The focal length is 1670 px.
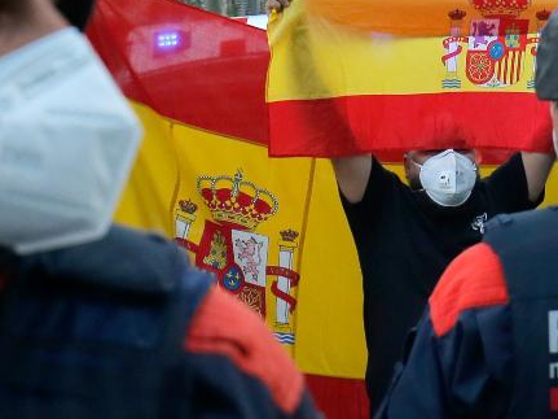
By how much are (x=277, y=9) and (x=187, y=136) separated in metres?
0.59

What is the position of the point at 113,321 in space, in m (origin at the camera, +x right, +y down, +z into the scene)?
(-0.17, 0.11, 1.68)

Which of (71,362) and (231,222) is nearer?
(71,362)

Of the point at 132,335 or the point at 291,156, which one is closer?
the point at 132,335

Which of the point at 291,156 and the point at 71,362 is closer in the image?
the point at 71,362

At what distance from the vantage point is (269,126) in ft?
19.9

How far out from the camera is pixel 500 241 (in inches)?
119

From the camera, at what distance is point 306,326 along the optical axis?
626 centimetres

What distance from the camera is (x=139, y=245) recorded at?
176cm

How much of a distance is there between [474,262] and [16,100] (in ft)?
5.09

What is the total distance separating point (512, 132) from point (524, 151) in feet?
0.27

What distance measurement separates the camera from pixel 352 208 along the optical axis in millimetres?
5720

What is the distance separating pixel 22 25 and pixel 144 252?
27 centimetres

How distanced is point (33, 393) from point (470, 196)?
4245 mm

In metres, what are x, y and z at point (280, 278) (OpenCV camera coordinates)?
(0.00, 0.25, 6.26)

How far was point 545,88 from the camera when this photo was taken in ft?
10.2

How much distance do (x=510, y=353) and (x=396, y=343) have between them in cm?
264

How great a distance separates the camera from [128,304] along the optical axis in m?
1.69

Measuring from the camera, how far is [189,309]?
67.0 inches

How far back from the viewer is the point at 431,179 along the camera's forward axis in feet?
18.8

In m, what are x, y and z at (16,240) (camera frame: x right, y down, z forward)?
(-0.26, 0.03, 1.62)
